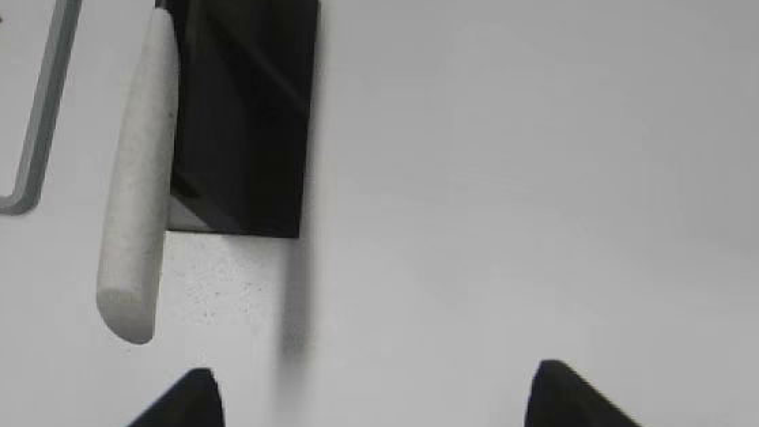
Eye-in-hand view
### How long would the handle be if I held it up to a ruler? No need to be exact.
about 0.13 m

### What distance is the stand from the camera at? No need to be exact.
about 0.38 m

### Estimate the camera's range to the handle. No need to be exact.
about 0.24 m

